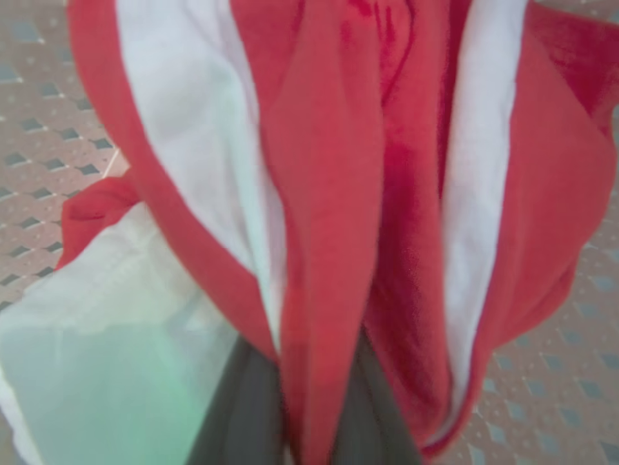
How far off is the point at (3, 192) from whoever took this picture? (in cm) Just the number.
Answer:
11.2
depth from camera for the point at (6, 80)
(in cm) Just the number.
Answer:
9.1
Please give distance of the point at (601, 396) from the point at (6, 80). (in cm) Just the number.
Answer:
21.4
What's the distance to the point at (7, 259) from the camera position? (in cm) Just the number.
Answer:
12.5
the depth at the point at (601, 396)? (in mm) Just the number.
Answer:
99
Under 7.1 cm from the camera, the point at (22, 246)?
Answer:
Nope
